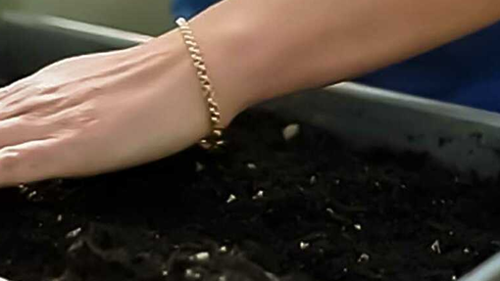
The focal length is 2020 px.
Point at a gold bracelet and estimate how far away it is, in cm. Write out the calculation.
Pixel: (204, 86)
Opposite edges: (182, 19), (219, 145)
Span in pixels = sqrt((219 - 182)^2 + (145 - 19)^2) = 131 px
Physical span ≈ 6.2 cm
Depth = focal length * physical span / span in pixels = 2020 * 6.2 / 131 = 95.6 cm
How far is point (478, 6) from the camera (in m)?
0.948
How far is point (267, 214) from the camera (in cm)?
94.1
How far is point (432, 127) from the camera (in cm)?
101.4
